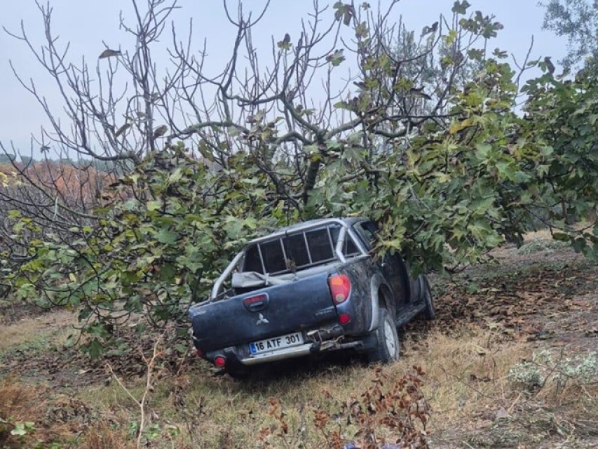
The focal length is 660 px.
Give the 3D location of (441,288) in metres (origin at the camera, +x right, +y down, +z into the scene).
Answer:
(2.48, 1.12, 11.35)

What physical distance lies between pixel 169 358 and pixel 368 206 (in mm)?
3178

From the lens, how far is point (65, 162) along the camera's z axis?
14.3m

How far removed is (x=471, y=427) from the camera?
4076 mm

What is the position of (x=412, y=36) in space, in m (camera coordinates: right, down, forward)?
(2.13, -3.52, 12.28)

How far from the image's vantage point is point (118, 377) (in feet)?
27.3

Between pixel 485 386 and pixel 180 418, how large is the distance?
2522 millimetres

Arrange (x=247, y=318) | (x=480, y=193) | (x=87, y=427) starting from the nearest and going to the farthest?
(x=87, y=427) < (x=247, y=318) < (x=480, y=193)

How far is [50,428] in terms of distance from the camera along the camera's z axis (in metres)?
4.69

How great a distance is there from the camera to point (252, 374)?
22.6 feet

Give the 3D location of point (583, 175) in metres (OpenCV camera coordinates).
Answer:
(4.00, -0.69, 9.00)

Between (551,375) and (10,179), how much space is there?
688 centimetres

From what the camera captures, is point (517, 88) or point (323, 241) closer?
point (323, 241)

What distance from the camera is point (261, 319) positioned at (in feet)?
20.2

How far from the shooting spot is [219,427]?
16.6ft

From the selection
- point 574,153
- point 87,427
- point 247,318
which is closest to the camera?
point 87,427

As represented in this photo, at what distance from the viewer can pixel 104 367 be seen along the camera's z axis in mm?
9059

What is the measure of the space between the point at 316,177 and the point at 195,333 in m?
3.09

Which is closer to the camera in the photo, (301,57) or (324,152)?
(324,152)

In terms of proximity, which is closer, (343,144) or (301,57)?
(343,144)

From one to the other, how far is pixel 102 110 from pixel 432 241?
551 cm

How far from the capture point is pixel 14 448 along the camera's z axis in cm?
434

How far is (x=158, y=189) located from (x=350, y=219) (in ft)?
7.47
